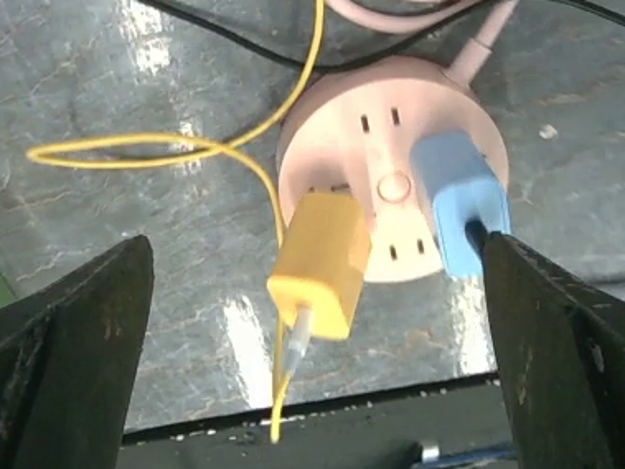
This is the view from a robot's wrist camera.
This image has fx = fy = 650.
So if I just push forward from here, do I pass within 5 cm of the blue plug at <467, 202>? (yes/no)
no
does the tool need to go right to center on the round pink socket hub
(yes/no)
yes
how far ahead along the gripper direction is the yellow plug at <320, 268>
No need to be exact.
4 cm
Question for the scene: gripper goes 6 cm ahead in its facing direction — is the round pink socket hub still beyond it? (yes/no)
yes
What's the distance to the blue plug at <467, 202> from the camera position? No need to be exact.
24 cm
